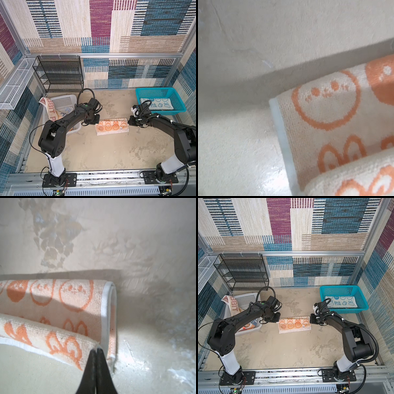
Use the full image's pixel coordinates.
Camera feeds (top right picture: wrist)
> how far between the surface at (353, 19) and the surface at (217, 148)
0.149 meters
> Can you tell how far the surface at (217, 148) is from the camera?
0.151 meters
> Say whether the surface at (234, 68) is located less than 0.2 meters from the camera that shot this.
yes
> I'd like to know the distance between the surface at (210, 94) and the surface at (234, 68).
0.027 meters
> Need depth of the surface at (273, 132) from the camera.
0.155 meters
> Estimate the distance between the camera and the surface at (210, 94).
0.145 meters
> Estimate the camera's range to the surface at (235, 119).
0.150 meters
